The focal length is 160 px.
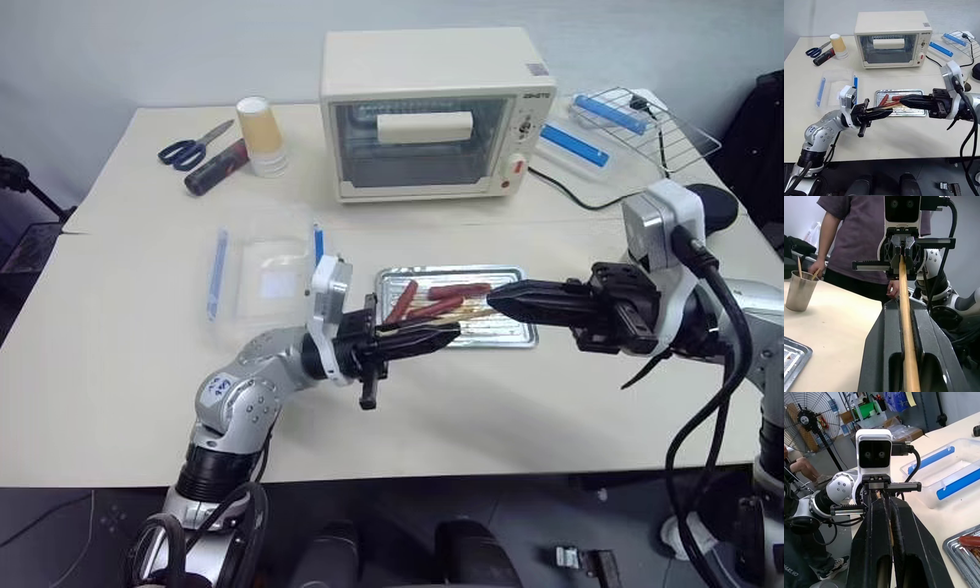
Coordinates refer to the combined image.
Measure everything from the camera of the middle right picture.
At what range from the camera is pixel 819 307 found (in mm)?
455

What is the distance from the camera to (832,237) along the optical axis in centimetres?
86.3

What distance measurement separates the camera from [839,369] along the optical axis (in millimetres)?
263

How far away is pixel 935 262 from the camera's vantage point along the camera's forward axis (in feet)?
1.006

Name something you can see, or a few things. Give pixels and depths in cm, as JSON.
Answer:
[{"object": "cup", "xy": [800, 290], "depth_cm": 39.6}]

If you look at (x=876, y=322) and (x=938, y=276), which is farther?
(x=938, y=276)

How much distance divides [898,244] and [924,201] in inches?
3.79

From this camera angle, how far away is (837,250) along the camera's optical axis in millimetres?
849

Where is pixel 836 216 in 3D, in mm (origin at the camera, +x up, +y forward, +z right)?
(401, 833, -233)

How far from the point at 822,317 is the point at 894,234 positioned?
1.007 ft

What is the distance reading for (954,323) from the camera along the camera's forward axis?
34.7cm

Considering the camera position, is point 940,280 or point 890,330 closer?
point 890,330

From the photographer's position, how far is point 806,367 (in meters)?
0.242

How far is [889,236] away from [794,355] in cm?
22.5

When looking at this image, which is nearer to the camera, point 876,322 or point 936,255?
point 876,322

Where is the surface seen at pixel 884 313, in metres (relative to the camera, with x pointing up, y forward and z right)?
(-0.009, 0.072, 0.001)

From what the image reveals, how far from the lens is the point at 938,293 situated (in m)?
0.336

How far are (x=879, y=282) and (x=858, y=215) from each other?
355 millimetres
